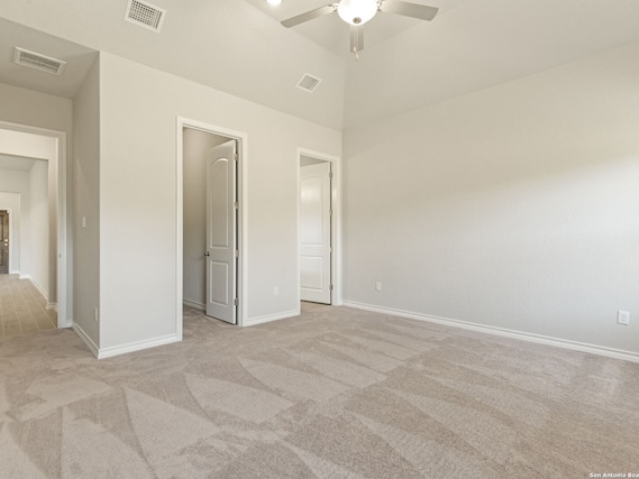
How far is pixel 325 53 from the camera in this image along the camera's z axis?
12.9 feet

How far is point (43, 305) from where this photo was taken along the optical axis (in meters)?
5.53

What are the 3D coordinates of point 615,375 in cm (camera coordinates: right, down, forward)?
(239, 110, 259)

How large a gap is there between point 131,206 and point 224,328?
173cm

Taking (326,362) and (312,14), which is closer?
(312,14)

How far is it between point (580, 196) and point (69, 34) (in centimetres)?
480

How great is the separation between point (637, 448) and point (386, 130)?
407 centimetres

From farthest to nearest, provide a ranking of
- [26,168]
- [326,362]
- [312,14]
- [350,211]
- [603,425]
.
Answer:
[26,168]
[350,211]
[326,362]
[312,14]
[603,425]

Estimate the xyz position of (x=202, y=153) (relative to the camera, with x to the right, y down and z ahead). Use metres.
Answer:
(-1.79, -1.33, 5.09)

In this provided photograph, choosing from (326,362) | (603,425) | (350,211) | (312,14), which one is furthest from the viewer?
(350,211)

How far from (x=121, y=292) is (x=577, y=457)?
141 inches

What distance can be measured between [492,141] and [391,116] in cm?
146

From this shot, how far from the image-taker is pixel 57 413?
2.07 metres

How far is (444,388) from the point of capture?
7.77 feet

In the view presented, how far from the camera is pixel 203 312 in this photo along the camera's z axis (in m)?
4.85

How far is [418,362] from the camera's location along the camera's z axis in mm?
2859

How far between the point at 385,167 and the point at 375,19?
1873 mm

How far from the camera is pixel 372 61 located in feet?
13.2

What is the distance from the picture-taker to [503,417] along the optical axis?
1.99 meters

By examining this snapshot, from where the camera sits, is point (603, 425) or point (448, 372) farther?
point (448, 372)

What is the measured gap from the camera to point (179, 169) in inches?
138

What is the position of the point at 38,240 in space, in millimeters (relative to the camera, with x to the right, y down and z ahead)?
(-6235, 29, 7442)

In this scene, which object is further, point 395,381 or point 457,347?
point 457,347
